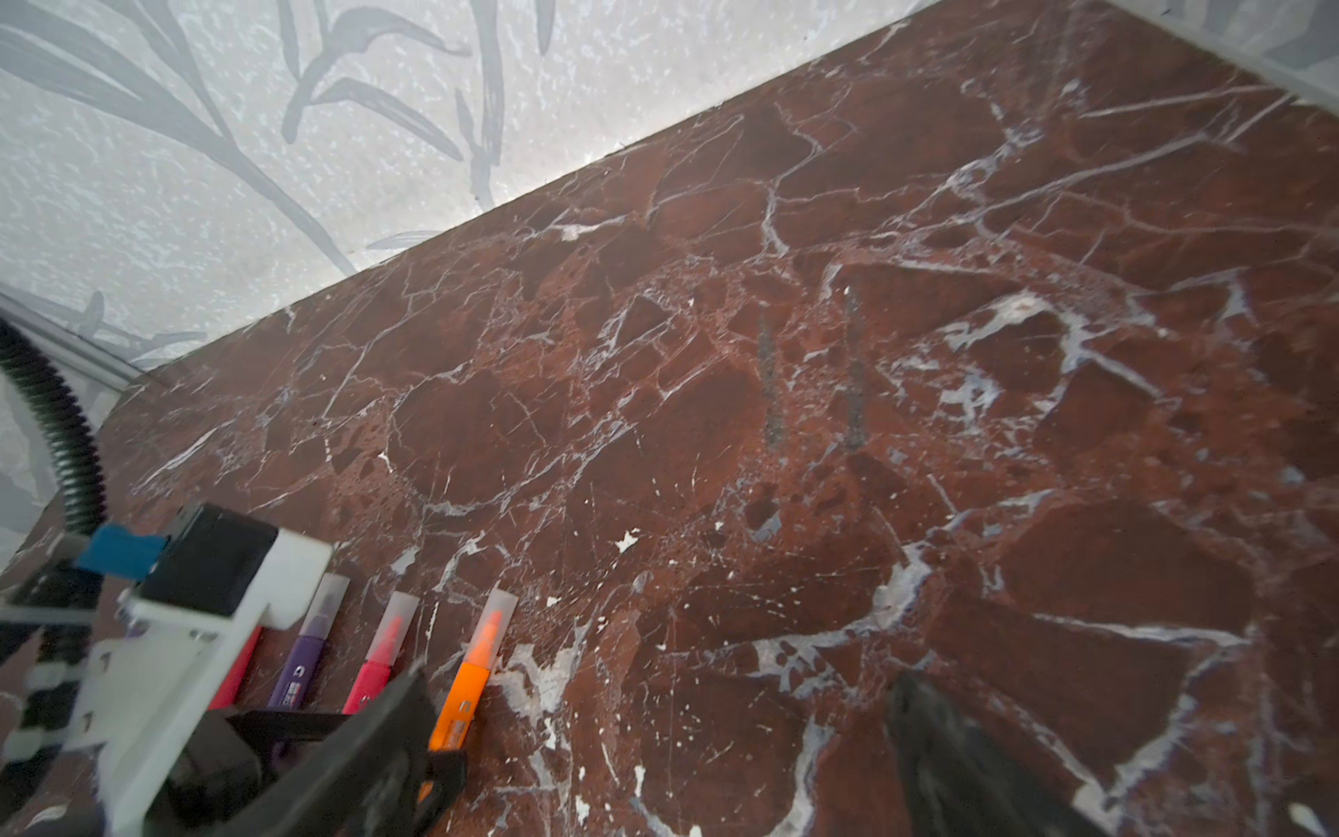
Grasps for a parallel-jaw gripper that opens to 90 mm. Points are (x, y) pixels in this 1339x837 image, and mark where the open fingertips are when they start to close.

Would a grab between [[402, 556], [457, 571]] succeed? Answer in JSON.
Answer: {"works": false, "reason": "misses"}

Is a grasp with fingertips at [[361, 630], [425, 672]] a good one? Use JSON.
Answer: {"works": true}

